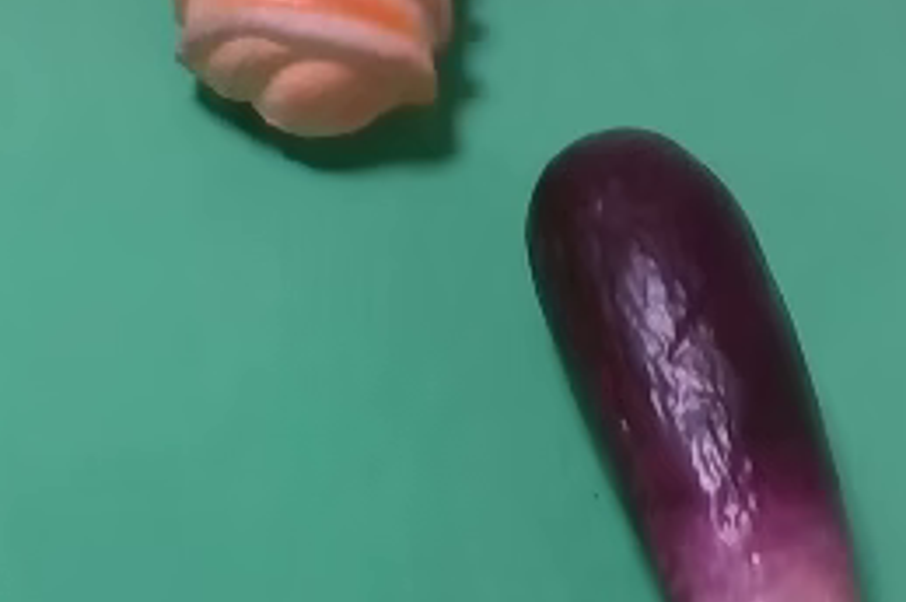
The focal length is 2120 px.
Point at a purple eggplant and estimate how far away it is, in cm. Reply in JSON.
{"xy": [659, 295], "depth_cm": 32.5}
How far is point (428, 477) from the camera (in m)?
0.362
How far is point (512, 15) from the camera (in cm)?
42.3
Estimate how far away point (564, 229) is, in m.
0.341
